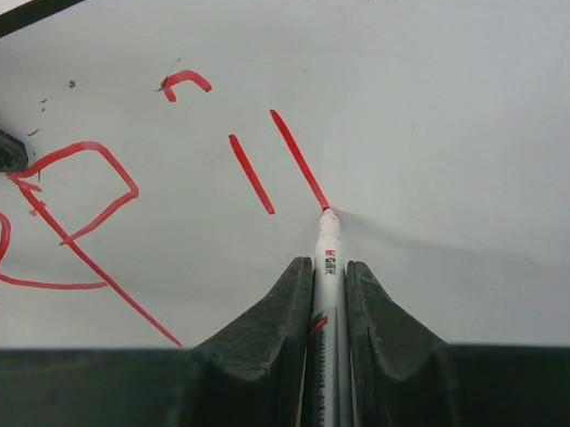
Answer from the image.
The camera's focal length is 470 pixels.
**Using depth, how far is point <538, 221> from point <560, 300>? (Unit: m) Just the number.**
0.05

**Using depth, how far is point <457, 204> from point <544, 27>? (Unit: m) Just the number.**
0.07

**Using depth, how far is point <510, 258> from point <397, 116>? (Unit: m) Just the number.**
0.08

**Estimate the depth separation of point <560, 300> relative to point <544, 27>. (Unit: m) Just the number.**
0.06

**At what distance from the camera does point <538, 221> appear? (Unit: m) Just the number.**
0.18

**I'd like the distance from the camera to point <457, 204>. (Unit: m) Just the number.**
0.18

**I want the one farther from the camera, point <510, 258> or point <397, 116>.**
point <510, 258>

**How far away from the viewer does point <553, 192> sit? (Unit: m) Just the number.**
0.17

